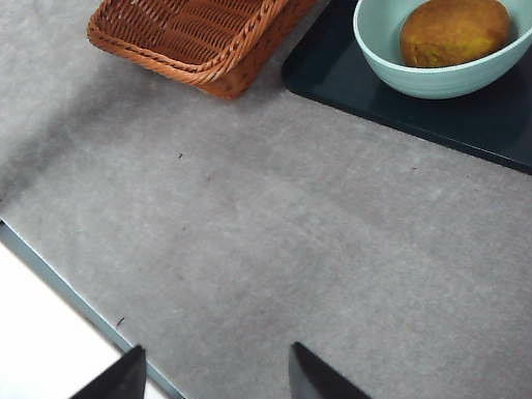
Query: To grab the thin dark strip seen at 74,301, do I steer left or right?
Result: Confirmed: left.
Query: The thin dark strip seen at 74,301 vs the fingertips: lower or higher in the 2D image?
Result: In the 2D image, the thin dark strip seen at 74,301 appears higher than the fingertips.
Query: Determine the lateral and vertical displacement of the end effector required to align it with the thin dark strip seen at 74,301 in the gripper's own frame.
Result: Move 0.124 metres left and 0.119 metres down.
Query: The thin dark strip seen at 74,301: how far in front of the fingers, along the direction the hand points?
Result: Roughly 0.259 metres ahead of the tips.
